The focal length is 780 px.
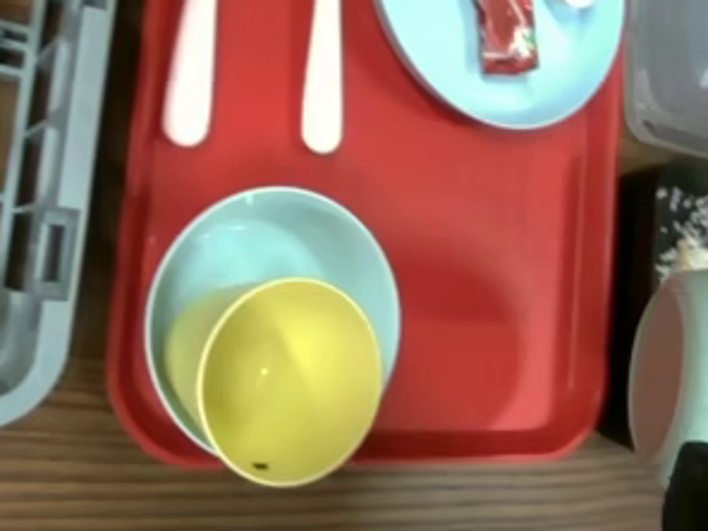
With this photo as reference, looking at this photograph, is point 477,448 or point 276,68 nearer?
point 276,68

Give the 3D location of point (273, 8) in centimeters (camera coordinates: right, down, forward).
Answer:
(-4.0, -12.8, 37.7)

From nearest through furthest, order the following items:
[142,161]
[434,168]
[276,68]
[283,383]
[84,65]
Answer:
1. [84,65]
2. [283,383]
3. [142,161]
4. [276,68]
5. [434,168]

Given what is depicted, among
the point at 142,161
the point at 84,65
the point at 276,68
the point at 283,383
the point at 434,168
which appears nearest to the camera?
the point at 84,65

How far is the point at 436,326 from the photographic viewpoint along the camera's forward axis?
0.430 meters

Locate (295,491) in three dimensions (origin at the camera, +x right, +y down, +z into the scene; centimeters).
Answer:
(-3.0, 11.1, 39.2)

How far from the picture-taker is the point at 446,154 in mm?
434

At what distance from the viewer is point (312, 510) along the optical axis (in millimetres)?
397

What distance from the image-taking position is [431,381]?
1.406ft

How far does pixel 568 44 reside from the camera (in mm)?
471

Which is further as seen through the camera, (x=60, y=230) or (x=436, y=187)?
(x=436, y=187)

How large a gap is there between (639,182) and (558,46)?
0.097 meters

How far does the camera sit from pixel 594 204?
1.588 feet

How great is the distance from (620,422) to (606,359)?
0.037m

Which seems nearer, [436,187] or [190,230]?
[190,230]

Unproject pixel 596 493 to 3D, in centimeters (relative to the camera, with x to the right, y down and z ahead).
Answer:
(14.8, 13.9, 49.9)

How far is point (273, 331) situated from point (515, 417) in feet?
0.687

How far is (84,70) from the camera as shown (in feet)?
0.781

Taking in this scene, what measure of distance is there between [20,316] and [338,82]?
198 mm

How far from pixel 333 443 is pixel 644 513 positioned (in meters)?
0.301

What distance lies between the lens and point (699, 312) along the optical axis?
342mm

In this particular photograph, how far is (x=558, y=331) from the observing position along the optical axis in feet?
1.561

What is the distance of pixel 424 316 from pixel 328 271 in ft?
0.262
